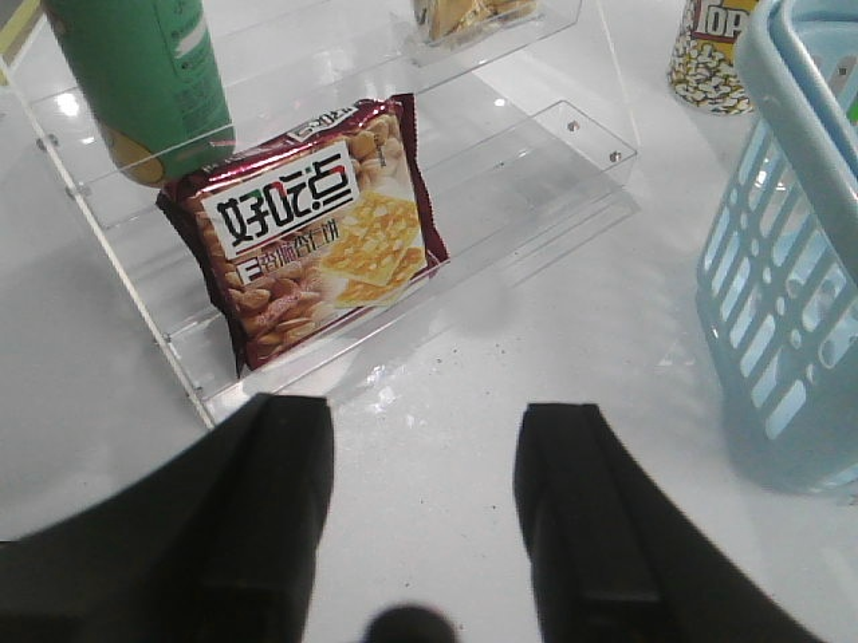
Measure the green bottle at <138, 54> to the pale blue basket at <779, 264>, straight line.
31.4 centimeters
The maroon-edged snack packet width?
13.5 centimeters
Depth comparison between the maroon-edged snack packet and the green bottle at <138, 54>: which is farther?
The maroon-edged snack packet
